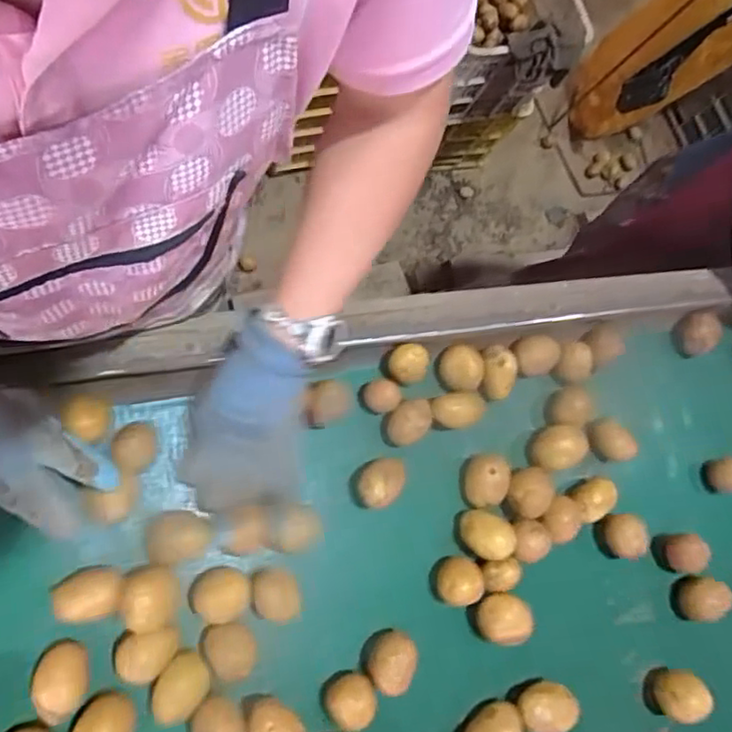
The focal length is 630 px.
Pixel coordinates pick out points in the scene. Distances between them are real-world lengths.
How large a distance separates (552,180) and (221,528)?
2.178 m

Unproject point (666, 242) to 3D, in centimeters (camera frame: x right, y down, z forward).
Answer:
(43.6, -18.1, 93.4)

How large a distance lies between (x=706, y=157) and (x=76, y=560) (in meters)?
0.979

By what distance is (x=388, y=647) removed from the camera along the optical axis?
588 mm

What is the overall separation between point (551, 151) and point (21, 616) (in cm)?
230.7

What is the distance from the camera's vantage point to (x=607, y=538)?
0.738 meters

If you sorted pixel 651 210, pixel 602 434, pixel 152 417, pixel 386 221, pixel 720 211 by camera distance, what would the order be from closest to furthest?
1. pixel 386 221
2. pixel 152 417
3. pixel 602 434
4. pixel 720 211
5. pixel 651 210

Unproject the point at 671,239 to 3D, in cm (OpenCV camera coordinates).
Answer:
(44.1, -18.5, 92.8)

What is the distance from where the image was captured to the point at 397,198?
0.496 meters

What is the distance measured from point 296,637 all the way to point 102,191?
0.556 m

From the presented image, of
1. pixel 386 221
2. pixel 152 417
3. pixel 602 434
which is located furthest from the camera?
pixel 602 434

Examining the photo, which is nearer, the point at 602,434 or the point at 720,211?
the point at 602,434

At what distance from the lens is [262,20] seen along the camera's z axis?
0.268 metres

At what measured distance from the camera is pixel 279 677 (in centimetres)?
67.0

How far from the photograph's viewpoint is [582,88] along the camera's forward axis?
2.482m

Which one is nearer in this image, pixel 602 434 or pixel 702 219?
pixel 602 434

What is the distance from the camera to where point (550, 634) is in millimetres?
717

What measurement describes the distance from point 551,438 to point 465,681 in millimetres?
271

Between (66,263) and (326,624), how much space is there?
0.509 metres

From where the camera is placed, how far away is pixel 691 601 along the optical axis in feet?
2.424

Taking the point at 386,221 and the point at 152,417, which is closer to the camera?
the point at 386,221

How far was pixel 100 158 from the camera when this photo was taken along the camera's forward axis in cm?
26.2

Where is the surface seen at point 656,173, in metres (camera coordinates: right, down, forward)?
(0.469, -0.315, 1.032)
